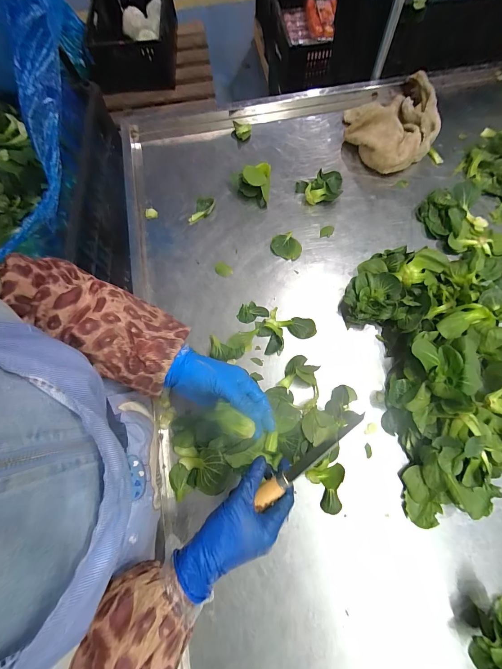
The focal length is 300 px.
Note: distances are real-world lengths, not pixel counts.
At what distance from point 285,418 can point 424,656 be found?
1.112ft

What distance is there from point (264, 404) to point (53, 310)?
25.3 centimetres

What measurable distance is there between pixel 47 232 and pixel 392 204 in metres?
0.589

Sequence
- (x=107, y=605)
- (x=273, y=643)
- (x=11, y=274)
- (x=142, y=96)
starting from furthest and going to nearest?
1. (x=142, y=96)
2. (x=273, y=643)
3. (x=11, y=274)
4. (x=107, y=605)

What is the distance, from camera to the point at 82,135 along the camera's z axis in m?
0.579

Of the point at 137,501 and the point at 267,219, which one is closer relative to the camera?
the point at 137,501

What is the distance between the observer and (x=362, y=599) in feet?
1.283

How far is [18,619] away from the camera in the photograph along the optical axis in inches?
6.64

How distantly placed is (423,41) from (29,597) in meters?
1.004

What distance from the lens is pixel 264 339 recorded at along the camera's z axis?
50.1cm

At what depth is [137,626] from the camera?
258mm

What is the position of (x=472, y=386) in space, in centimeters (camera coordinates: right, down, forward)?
(29.0, 6.8, 37.9)

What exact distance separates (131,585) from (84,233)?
559mm

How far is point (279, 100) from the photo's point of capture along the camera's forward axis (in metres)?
0.634

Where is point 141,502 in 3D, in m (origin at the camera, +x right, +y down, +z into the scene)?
(-0.124, 0.192, 0.348)

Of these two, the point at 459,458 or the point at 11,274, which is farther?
the point at 459,458

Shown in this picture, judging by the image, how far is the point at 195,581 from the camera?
283mm

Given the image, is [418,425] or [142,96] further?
[142,96]

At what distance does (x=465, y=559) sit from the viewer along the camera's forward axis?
393mm

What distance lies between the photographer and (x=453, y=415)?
0.386 metres

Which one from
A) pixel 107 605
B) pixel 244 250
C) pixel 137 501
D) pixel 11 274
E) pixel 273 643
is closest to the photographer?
pixel 107 605

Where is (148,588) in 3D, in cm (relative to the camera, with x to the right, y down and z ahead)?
(-9.3, 23.1, 27.7)

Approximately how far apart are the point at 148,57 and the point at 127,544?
1.926m
